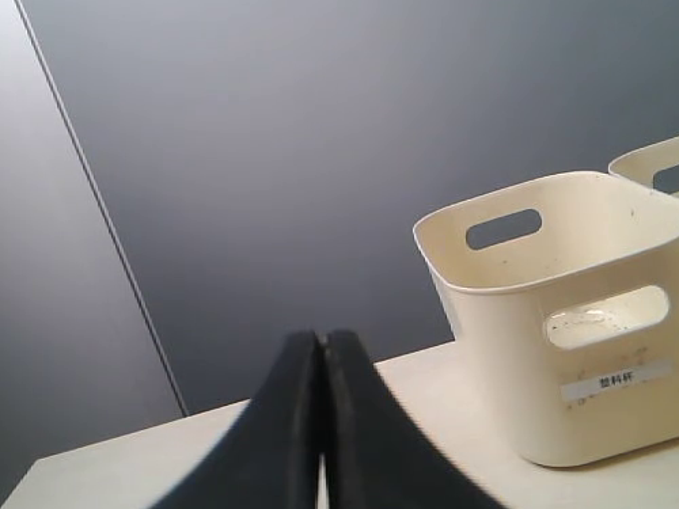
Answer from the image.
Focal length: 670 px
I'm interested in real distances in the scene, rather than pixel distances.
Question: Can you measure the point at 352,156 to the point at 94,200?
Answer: About 36.1cm.

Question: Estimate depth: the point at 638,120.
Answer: About 86.8cm.

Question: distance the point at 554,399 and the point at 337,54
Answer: About 52.5cm.

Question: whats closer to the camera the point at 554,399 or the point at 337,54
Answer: The point at 554,399.

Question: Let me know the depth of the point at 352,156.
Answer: About 88.4cm.

